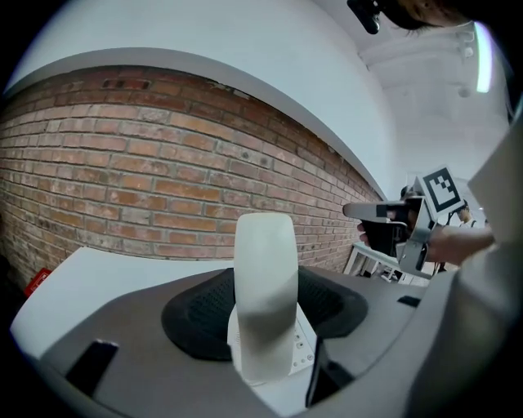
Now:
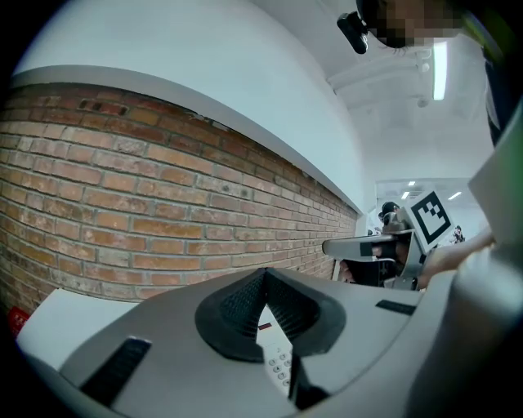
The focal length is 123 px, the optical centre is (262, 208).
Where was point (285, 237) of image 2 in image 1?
[303, 213]
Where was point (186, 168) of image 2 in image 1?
[207, 134]
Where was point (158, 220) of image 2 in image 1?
[179, 181]
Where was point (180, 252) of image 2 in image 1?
[198, 213]
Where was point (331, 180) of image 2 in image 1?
[358, 159]
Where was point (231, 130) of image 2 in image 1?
[253, 98]
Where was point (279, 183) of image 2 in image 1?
[301, 155]
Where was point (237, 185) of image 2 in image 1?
[257, 153]
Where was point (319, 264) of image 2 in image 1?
[336, 246]
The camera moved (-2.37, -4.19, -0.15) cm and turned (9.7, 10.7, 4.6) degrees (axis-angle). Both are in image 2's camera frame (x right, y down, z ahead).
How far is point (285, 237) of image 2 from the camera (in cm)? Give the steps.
In image 1: (303, 213)
Lens distortion: small
Corrected for the turn = (303, 213) rotated by (-9.7, -10.7, -4.6) degrees = (280, 231)
Shift in y = 231 - 237 = -6 px, too small to triangulate
Depth by eye ~ 68.8 cm
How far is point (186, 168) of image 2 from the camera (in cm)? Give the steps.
In image 1: (207, 134)
Lens distortion: too large to triangulate
Depth by eye ~ 36.6 cm
